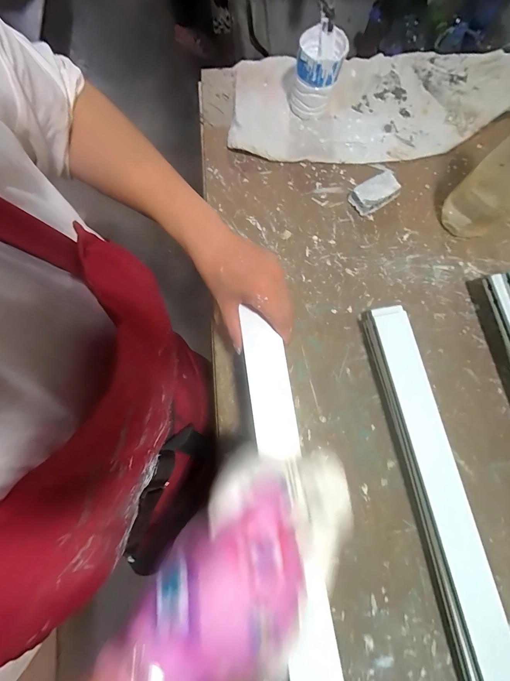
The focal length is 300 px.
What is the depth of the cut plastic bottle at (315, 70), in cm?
44.1
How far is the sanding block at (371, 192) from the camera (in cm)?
43.2
